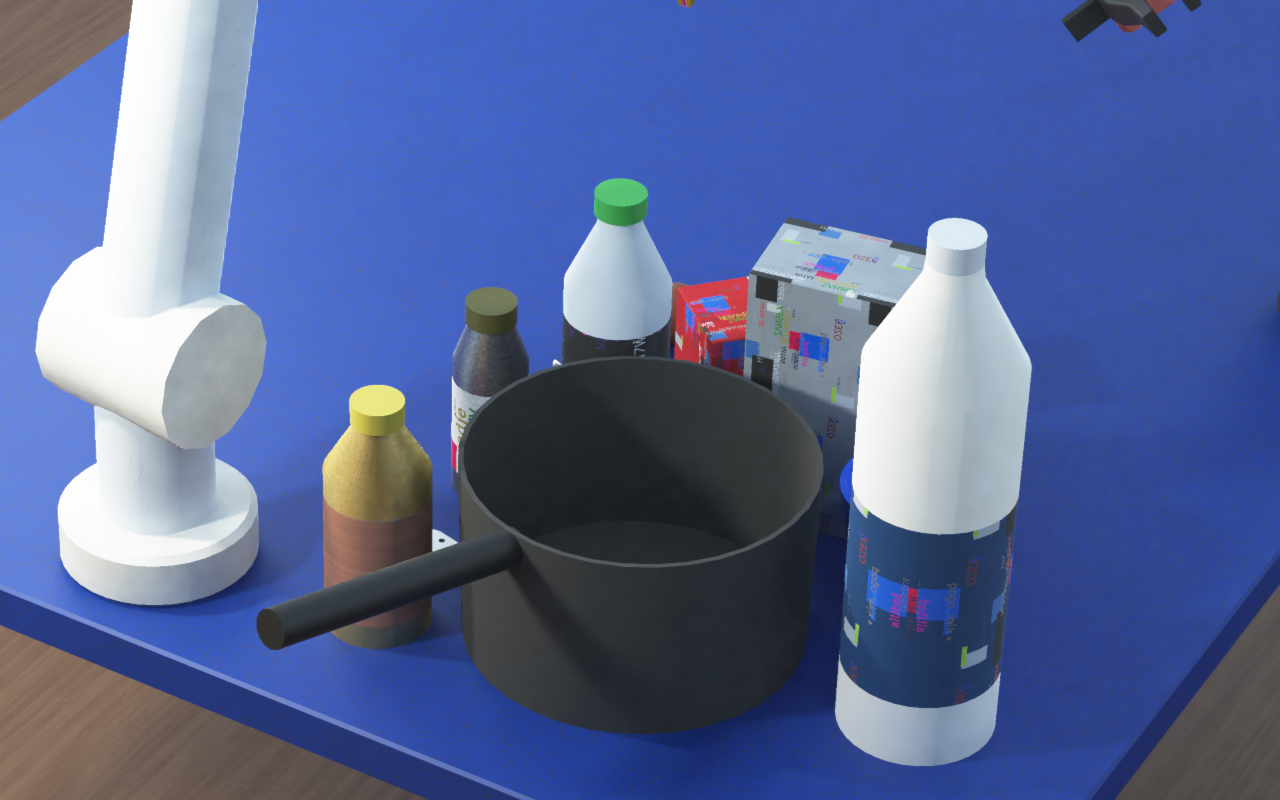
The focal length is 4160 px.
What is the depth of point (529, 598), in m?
2.226
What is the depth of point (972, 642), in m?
2.203
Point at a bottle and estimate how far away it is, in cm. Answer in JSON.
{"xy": [933, 513], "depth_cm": 214.8}
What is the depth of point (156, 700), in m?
3.275
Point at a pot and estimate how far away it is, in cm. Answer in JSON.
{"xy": [618, 499], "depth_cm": 240.3}
